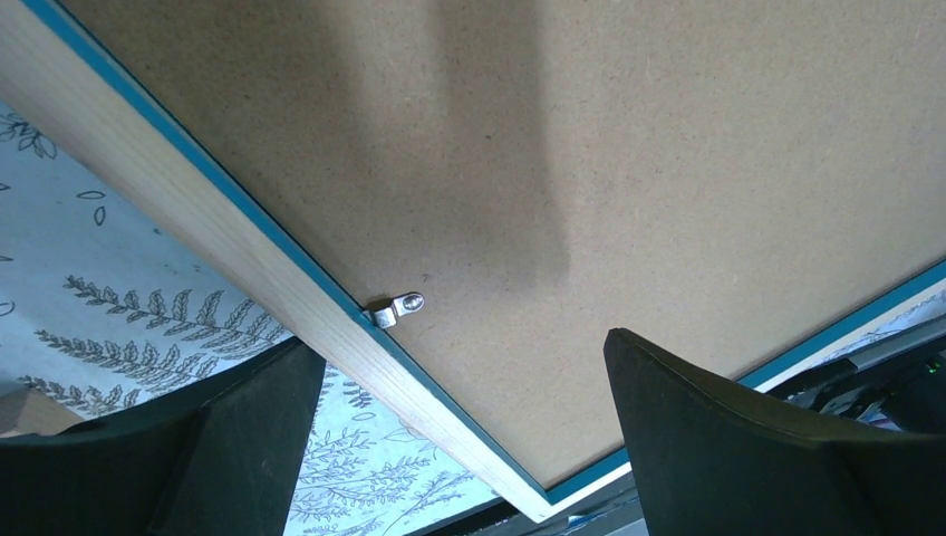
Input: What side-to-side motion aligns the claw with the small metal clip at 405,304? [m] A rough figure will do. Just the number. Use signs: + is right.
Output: -0.02
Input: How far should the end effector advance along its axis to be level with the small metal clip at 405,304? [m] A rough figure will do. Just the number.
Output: 0.01
